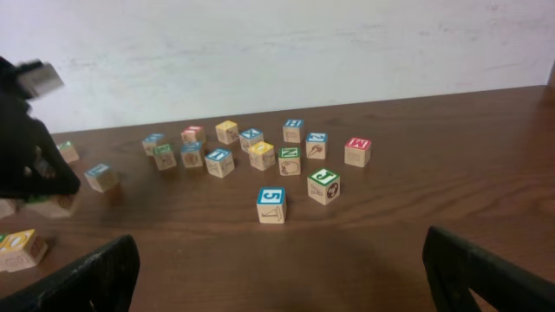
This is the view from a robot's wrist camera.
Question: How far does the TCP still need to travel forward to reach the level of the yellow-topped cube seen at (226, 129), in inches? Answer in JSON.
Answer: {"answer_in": 15.7}

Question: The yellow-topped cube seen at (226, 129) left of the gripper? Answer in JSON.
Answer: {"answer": true}

